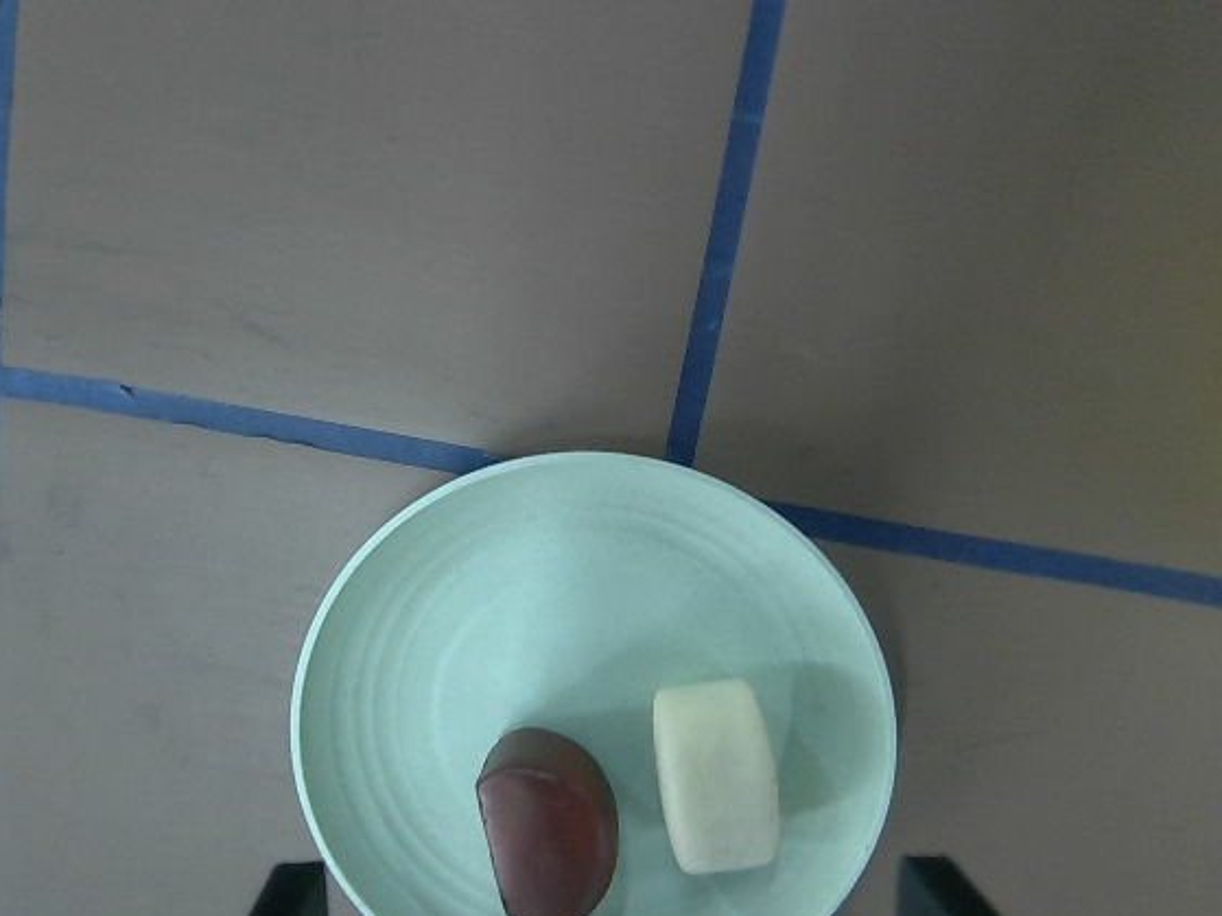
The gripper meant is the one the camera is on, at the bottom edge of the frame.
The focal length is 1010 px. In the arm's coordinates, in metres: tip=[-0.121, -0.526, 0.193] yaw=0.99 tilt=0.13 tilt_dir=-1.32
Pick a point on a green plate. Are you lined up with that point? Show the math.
Green plate: pixel (554, 589)
Where the gripper would land: (613, 584)
Gap right in the image ≈ -0.021 m
Gap up in the image ≈ -0.002 m
Image right, in the arm's axes = (cos(yaw), sin(yaw)) = (cos(0.99), sin(0.99)) = (0.549, 0.836)
Image up, in the arm's axes = (-sin(yaw), cos(yaw)) = (-0.836, 0.549)
Move = gap right · image right + gap up · image up = -0.021 · (0.549, 0.836) + (-0.002) · (-0.836, 0.549) = (-0.010, -0.019) m
Target = tip + move = (-0.121, -0.526) + (-0.010, -0.019) = (-0.131, -0.545) m
Distance to move = √((-0.010)² + (-0.019)²) = 0.021 m
Lined up (within 0.02 m)? 0.021 ≥ 0.02, so no
